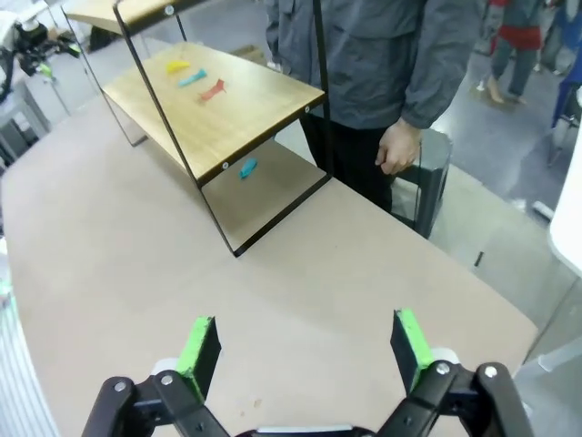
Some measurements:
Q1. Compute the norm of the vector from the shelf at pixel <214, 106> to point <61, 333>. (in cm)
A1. 43.4 cm

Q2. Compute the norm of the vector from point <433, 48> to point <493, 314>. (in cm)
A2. 43.6 cm

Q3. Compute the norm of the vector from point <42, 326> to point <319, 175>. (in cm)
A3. 55.4 cm

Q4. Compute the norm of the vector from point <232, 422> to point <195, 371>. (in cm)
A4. 29.3 cm

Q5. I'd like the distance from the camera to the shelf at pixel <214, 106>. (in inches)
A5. 16.2 in

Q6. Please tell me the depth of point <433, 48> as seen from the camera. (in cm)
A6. 47.0 cm

